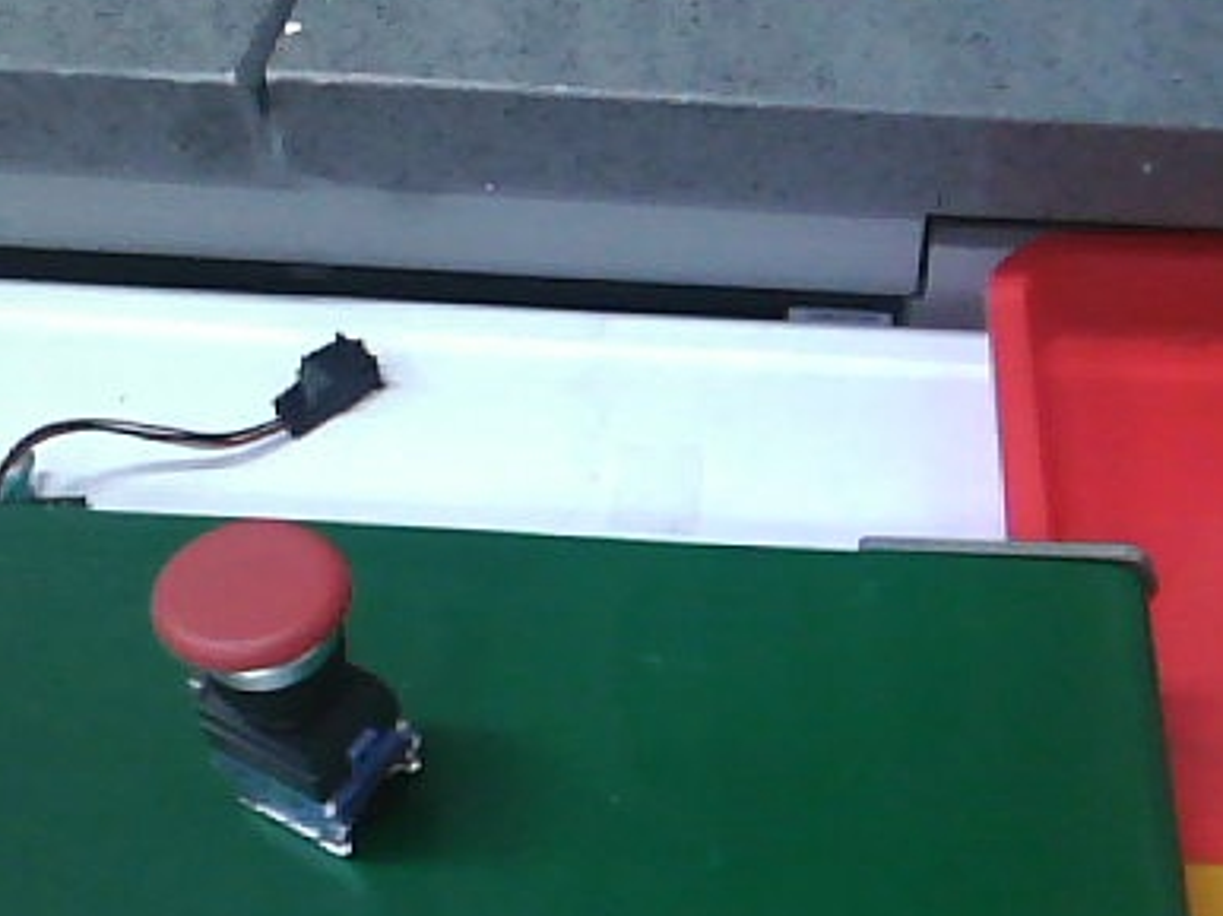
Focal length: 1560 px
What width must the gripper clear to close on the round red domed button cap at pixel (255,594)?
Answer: Roughly 0.038m
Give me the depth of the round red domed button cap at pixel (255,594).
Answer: Roughly 0.309m
